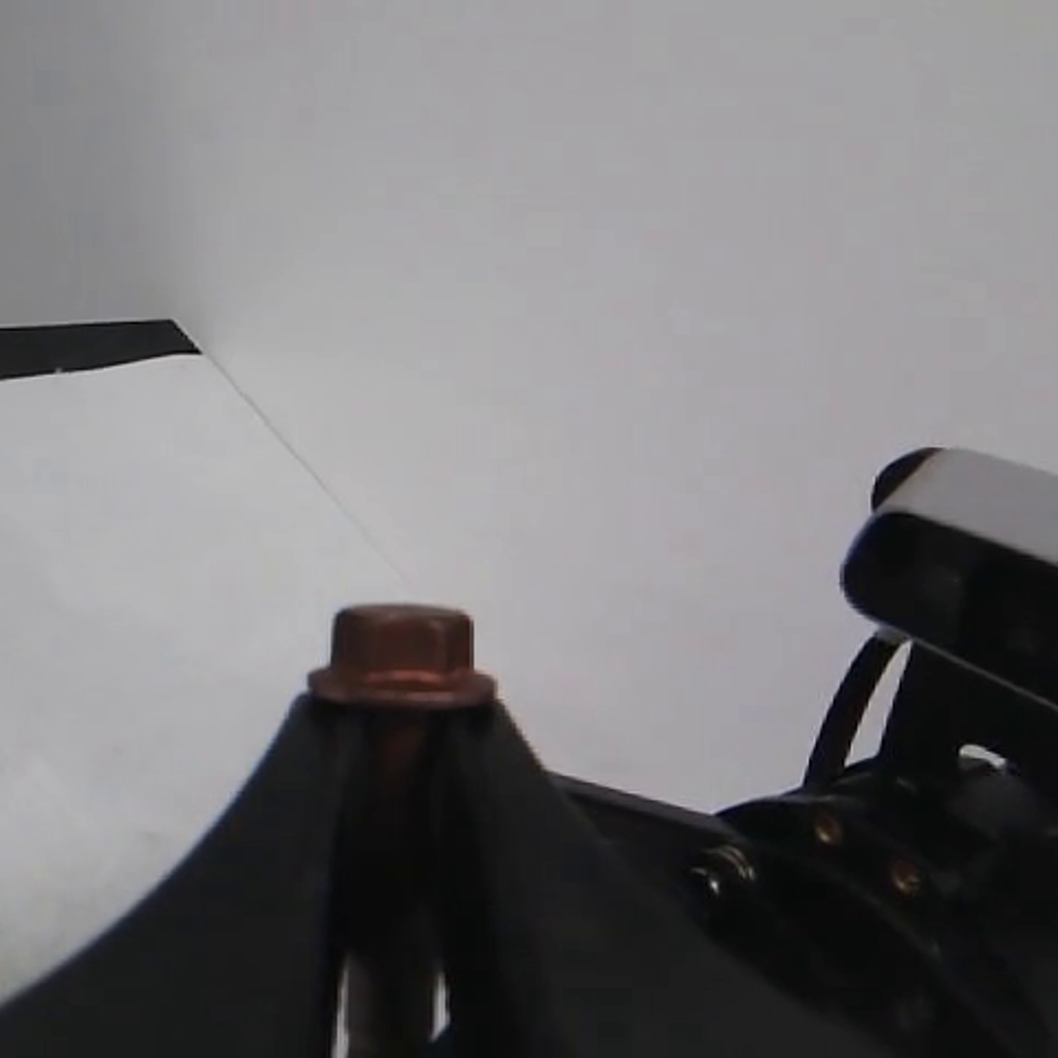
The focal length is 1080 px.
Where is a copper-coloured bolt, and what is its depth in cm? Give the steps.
Location: (397, 655)
Endpoints: (402, 605), (402, 706)
Size in pixels = 706 - 605 = 101 px
Actual size ~ 1.0 cm
Distance from the camera = focal length * actual size / size in pixels = 1080 * 1.0 / 101 = 10.7 cm
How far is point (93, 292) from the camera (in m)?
0.90
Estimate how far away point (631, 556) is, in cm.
72.0
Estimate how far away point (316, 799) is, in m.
0.09
